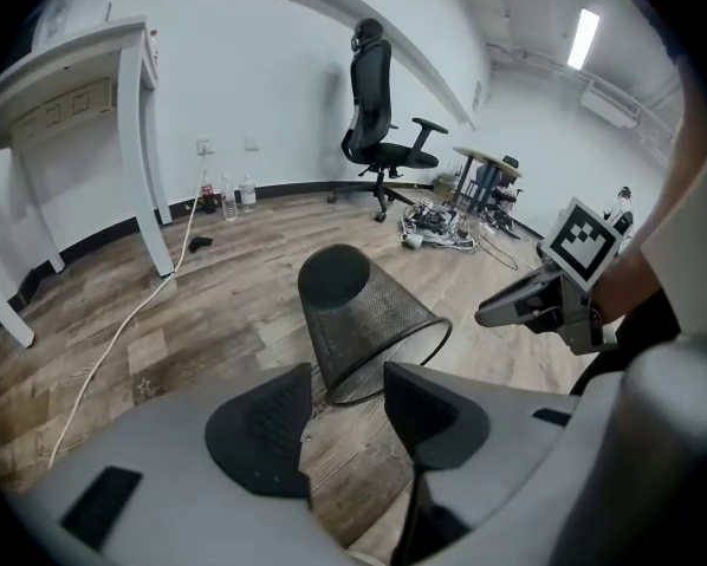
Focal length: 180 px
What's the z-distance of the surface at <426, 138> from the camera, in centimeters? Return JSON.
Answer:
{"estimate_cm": 81}
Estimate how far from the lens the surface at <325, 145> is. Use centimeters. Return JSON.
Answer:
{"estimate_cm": 112}
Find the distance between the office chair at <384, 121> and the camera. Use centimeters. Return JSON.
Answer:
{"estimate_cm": 75}
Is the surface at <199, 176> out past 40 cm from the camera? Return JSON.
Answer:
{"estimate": true}
